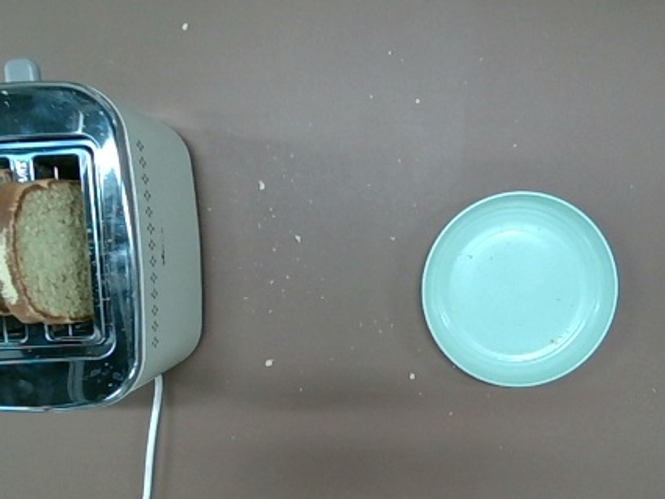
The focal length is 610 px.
At which pixel can you see any slices, and how far away, in millimetres?
(25, 247), 436 mm
So how far away from us is the point at (621, 108) in this picture, in millimetres?
607 mm
How far is the point at (199, 304) away from the point at (484, 487), in millimetres?
358 mm
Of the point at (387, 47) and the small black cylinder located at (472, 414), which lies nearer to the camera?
I'd need a view that shows the small black cylinder, and this one doesn't.
